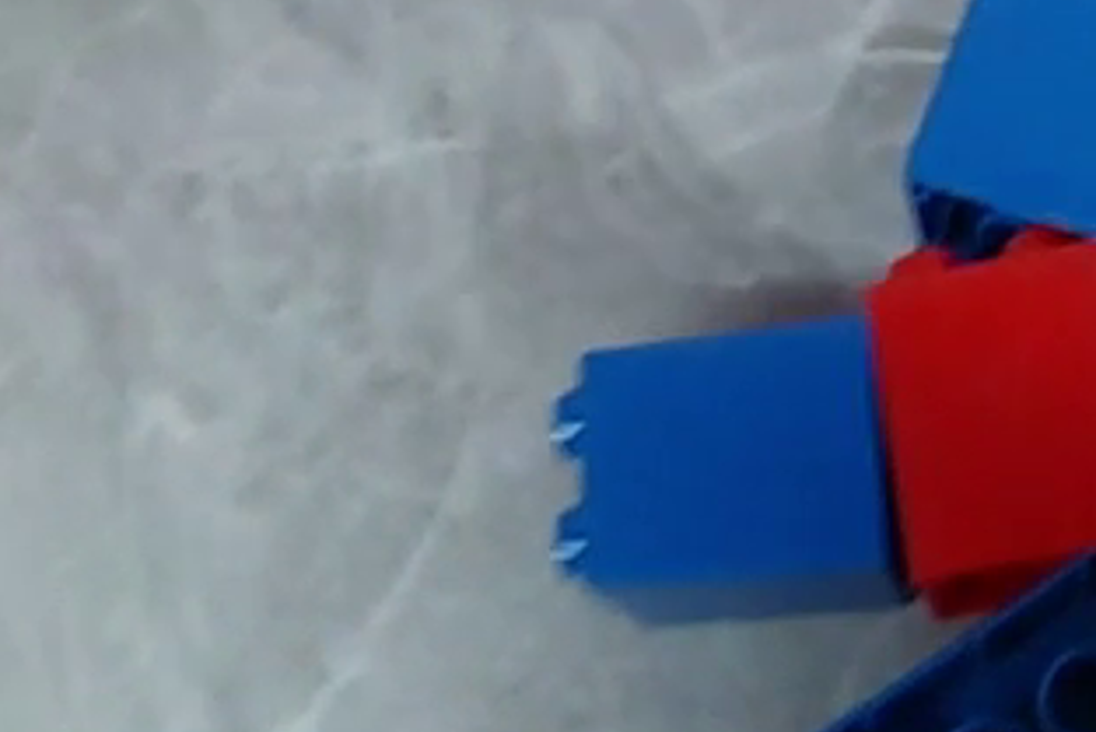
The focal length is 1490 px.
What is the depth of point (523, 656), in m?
0.215
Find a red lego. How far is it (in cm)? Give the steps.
Pixel: (1006, 362)
Endpoints: (989, 260), (1042, 578)
Size in pixels = √((1042 − 989)² + (578 − 260)²) = 322 px
Physical size ≈ 4.0 cm
Depth = focal length × physical size ÷ size in pixels = 1490 × 4.0 ÷ 322 = 18.5 cm
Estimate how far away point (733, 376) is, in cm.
18.8
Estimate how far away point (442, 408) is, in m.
0.231
